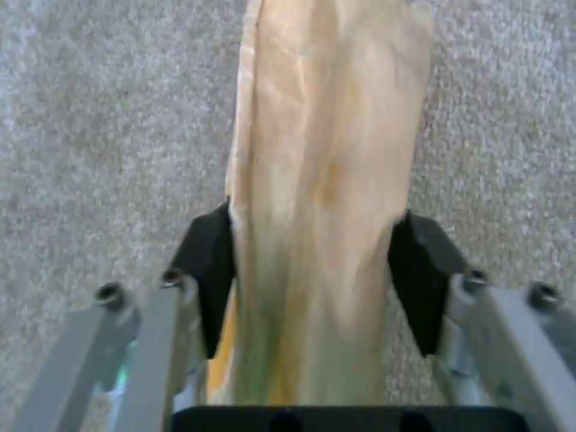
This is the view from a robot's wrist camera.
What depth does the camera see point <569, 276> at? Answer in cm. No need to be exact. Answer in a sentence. Measured from the camera, point <569, 276> is 13cm away.
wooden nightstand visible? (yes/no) No
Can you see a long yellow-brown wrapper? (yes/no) Yes
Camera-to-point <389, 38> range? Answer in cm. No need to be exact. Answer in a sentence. The distance from the camera to point <389, 38> comes out to 14cm.
